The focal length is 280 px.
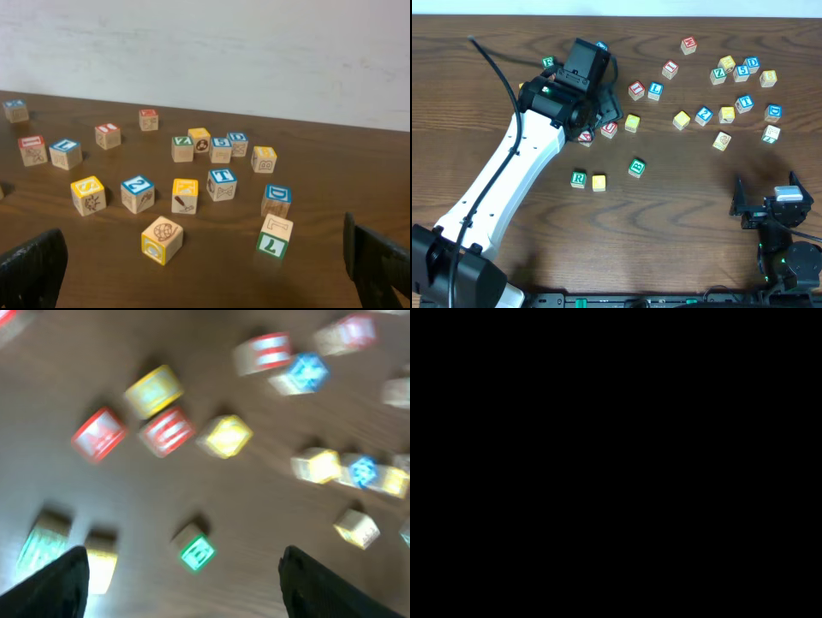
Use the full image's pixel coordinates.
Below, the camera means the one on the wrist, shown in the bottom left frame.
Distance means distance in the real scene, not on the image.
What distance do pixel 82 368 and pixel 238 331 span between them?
0.162 m

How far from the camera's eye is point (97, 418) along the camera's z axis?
22.4 cm

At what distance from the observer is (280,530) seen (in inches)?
13.57

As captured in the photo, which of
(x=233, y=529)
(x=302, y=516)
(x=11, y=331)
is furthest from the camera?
(x=302, y=516)

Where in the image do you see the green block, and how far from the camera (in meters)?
[197,552], 0.276 meters

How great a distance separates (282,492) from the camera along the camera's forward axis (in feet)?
1.108

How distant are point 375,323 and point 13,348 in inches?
15.79

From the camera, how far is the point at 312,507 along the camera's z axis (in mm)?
358

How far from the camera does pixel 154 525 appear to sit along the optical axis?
28.6cm

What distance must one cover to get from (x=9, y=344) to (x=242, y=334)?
0.716 ft

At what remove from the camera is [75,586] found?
0.268 ft

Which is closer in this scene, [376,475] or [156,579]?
[156,579]

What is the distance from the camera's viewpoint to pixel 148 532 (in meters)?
0.284

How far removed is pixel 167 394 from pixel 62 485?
0.422 ft

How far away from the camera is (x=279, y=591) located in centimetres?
35.7

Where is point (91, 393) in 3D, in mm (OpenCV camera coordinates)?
(-104, -65, 247)

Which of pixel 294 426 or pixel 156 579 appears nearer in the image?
pixel 156 579

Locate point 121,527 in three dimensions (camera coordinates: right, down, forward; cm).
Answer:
(-8.4, 6.3, 27.3)
